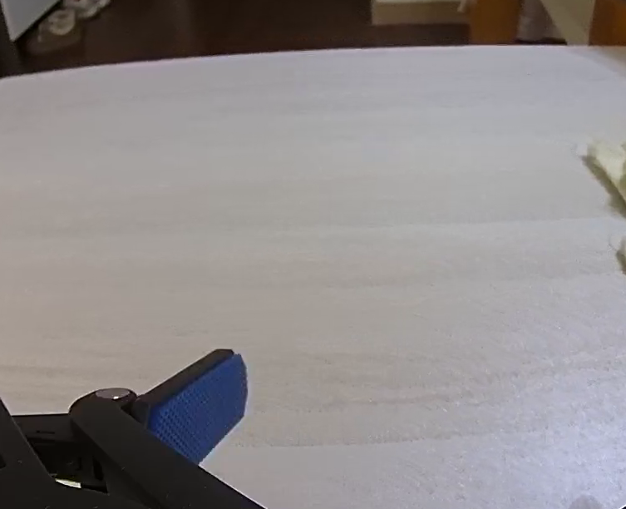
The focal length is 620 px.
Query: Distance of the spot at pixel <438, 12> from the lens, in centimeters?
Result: 184.1 centimeters.
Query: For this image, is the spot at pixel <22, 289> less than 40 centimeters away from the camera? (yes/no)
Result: Yes.
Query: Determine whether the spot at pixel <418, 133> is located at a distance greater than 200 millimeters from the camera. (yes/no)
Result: Yes.
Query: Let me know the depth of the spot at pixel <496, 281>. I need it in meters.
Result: 0.227 meters.
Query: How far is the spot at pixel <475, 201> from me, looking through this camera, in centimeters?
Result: 26.3 centimeters.
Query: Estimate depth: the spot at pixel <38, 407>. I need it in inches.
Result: 8.1 inches.
